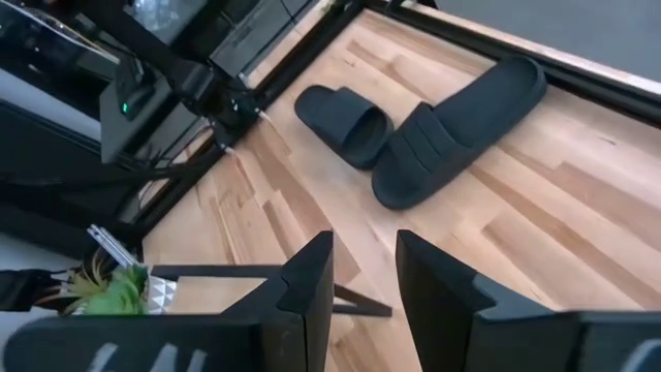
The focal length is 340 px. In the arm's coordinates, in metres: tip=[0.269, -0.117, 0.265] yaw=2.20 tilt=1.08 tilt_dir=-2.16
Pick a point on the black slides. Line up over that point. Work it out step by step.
Black slides: at (453, 114)
Spot straight below the gripper: (519, 359)
Offset right in the image ≈ 0.010 m (measured parallel to the ground, though from here the point appears left of the landing spot)
Offset up in the image ≈ 0.265 m
Image right, in the arm's axes = (cos(yaw), sin(yaw)) = (cos(2.20), sin(2.20)) = (-0.589, 0.808)
Image up, in the arm's axes = (-sin(yaw), cos(yaw)) = (-0.808, -0.589)
Move = offset right × image right + offset up × image up = 0.010 × (-0.589, 0.808) + 0.265 × (-0.808, -0.589) = (-0.220, -0.148) m
New position = tip + move = (0.269, -0.117) + (-0.220, -0.148) = (0.049, -0.265) m
Distance to move = √((-0.220)² + (-0.148)²) = 0.265 m
Lined up before the move (within 0.02 m)? 0.265 ≥ 0.02, so no
